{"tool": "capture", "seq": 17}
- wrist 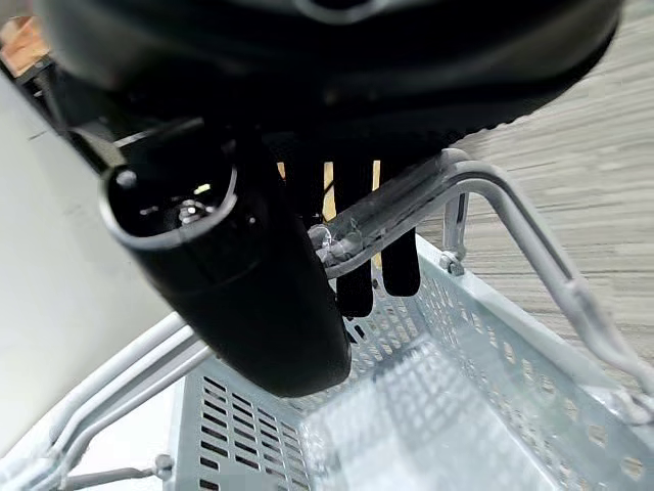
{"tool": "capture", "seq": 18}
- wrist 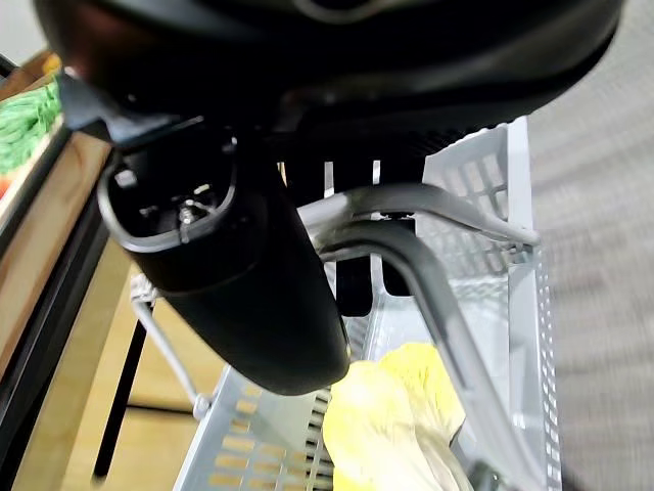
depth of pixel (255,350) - 0.07 meters
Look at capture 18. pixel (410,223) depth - 0.10 meters
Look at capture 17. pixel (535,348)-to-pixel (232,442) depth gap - 0.11 meters
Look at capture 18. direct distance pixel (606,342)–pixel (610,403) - 0.10 meters
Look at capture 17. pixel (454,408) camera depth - 0.33 meters
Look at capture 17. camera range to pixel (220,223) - 0.05 meters
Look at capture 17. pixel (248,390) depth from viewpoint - 0.31 meters
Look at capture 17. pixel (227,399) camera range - 0.28 meters
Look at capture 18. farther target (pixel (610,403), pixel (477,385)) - pixel (610,403)
